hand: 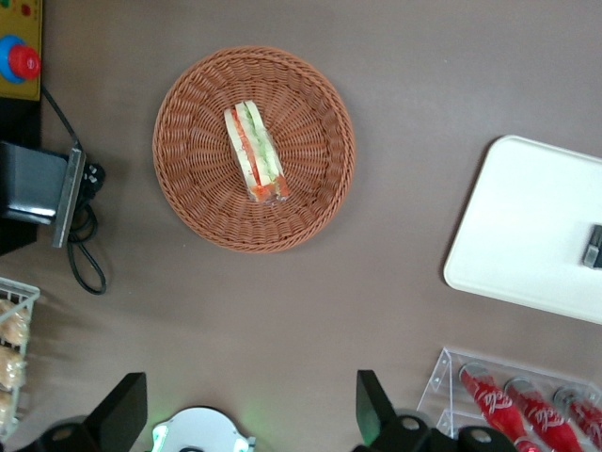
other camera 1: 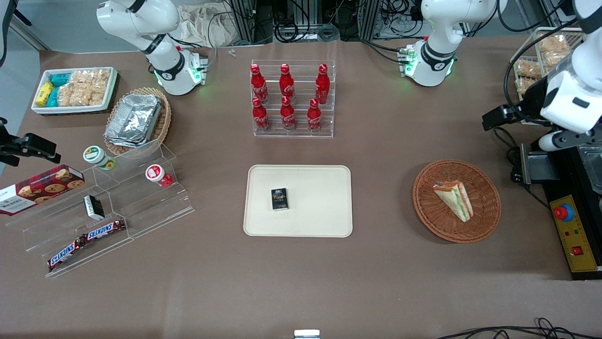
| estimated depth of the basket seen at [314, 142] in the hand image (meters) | 0.56 |
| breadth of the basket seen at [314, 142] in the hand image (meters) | 0.29 |
